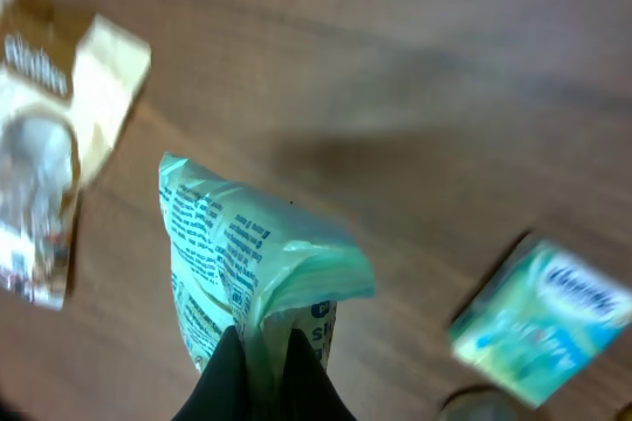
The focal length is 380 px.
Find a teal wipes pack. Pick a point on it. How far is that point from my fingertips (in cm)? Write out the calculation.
Where the fingertips would meet: at (276, 348), depth ~ 9.5 cm
Teal wipes pack: at (550, 311), depth ~ 17.9 cm
Forward = object depth - fingertip depth = 17.9 - 9.5 = 8.4 cm
Right of the fingertips ~ 13.0 cm
Down from the fingertips ~ 1.4 cm
Straight-line distance = sqrt(forward**2 + right**2 + down**2) = sqrt(8.4**2 + 13.0**2 + 1.4**2) = 15.5 cm
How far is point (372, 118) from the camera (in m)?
0.21
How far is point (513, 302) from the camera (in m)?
0.18
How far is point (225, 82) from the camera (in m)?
0.23
